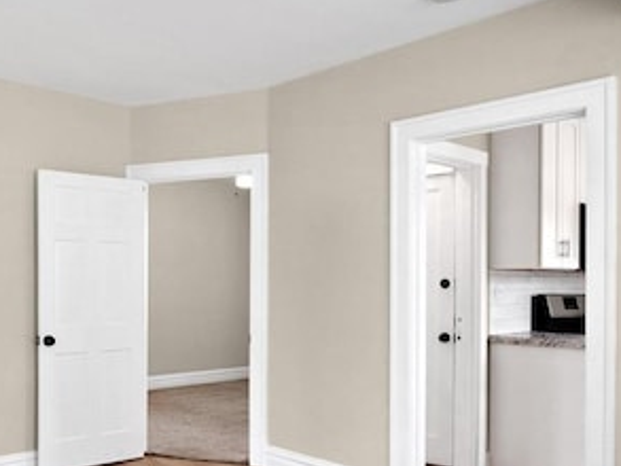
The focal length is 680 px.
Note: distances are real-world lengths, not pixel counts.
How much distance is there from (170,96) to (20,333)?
2025mm

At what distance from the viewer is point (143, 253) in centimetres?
495

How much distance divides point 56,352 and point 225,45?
2.29 meters

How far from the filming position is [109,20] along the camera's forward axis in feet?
11.4

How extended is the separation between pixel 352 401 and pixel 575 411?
1.43m

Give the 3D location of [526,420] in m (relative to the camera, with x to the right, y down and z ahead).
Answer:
(1.39, 1.26, 4.83)

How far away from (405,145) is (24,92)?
2.54m

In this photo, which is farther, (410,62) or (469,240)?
(469,240)

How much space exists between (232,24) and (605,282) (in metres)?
2.18

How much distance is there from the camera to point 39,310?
14.2ft

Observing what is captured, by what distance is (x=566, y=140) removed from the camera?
5065mm

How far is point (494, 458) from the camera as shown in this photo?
494 centimetres

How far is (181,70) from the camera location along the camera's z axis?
172 inches

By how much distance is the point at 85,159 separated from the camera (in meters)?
4.81

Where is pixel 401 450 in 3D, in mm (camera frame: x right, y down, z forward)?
(496, 1249, 4003)

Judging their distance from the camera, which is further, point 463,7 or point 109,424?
point 109,424

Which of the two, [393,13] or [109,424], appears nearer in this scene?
[393,13]

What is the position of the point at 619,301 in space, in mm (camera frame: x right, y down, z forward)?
(1317, 315, 3309)

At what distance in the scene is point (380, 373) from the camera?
415cm

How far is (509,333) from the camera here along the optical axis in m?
5.19

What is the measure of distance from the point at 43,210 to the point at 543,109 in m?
3.00
